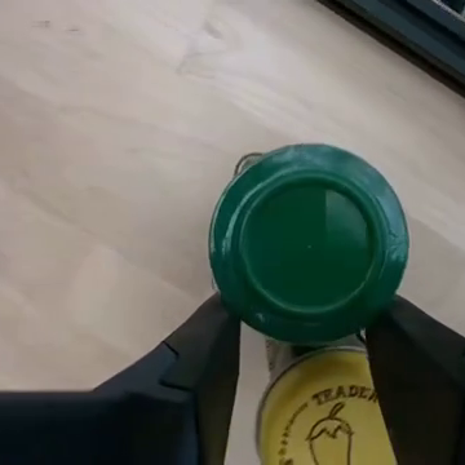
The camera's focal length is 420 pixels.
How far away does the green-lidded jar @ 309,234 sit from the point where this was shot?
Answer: Roughly 0.087 metres.
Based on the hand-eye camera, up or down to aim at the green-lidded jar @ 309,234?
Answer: Up.
